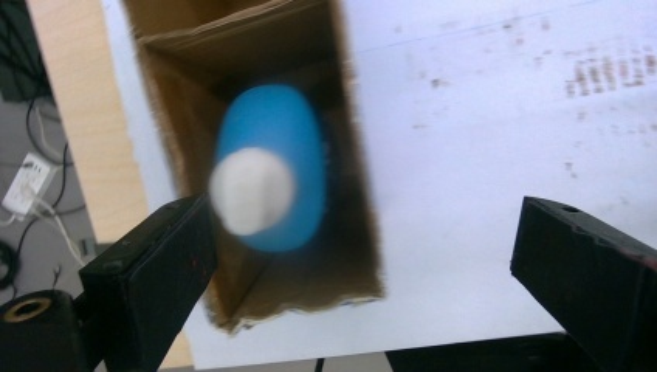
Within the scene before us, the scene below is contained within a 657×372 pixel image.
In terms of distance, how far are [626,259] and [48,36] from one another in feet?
1.43

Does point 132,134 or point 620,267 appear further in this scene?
point 132,134

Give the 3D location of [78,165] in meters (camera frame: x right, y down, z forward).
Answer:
(-0.258, -0.022, 0.344)

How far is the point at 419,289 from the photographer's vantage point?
0.34 meters

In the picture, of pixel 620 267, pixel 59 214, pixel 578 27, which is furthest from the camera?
pixel 59 214

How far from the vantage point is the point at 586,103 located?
29.9cm

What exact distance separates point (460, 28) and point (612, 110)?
6.10 inches

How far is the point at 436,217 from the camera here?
32.7 centimetres

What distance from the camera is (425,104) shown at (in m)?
0.31

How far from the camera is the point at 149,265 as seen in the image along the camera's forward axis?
0.219 feet

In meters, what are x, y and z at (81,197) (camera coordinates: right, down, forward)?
(-0.778, 0.034, 1.050)

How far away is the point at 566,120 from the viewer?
0.30 m

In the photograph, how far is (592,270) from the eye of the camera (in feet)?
0.23

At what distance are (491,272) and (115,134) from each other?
0.40 m

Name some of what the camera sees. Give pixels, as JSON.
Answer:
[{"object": "blue white-capped bottle", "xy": [267, 182]}]

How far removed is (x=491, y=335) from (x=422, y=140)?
21.5 cm

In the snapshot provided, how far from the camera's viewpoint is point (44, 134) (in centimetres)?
101.5

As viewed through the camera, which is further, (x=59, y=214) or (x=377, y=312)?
(x=59, y=214)
